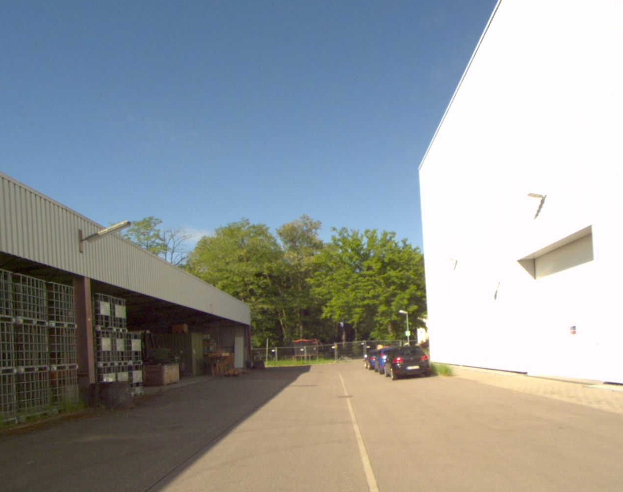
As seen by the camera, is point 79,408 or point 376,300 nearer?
point 79,408

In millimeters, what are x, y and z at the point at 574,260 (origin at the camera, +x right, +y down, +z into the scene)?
(8391, 436, 14165)

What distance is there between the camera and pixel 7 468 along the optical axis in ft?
21.5

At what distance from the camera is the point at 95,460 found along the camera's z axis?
22.4 ft

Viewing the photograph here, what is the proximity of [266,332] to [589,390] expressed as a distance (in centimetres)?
4123

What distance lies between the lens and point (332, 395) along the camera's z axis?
15.6 m

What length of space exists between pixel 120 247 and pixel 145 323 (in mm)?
26073

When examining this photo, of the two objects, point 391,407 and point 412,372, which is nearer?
point 391,407

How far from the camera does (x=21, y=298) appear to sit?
37.7ft

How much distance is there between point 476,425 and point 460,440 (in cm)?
131

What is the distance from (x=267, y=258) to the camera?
2099 inches

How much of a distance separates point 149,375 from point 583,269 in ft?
59.9

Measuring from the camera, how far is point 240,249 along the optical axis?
170 feet

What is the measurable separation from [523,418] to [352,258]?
138 feet

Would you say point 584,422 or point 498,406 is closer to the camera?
point 584,422

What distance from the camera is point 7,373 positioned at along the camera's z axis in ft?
32.5

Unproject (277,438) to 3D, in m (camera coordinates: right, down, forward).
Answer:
(-0.64, 3.61, 8.00)

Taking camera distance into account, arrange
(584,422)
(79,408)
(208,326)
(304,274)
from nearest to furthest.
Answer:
(584,422), (79,408), (208,326), (304,274)

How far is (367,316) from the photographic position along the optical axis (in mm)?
51825

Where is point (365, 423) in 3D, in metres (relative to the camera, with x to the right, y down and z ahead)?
(1.22, 3.93, 9.47)

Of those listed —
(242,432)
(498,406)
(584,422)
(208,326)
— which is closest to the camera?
(584,422)

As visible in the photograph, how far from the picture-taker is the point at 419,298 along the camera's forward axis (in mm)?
49739

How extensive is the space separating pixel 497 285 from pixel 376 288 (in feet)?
98.4
